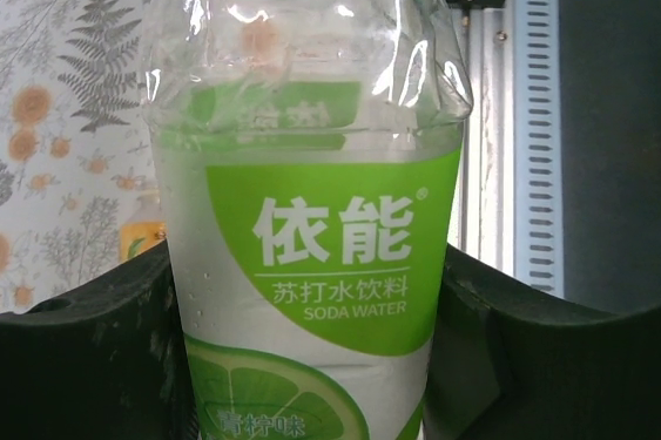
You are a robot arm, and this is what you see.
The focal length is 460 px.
### Does reaching the bottle at (308, 96) with the camera take a longer move than reaching the yellow label at (139, 236)?
no

### In image coordinates where x increases rightward, what sign, positive or negative, does the horizontal displacement from the bottle at (308, 96) to the yellow label at (139, 236) have?
negative

### To remove the yellow label at (139, 236) from the shot by discarding one half, right or left, which half goes?
left

### If the photo were read like a map with north at the top, which of the green label at (339, 243) or the bottle at (308, 96) would be further south?
the green label

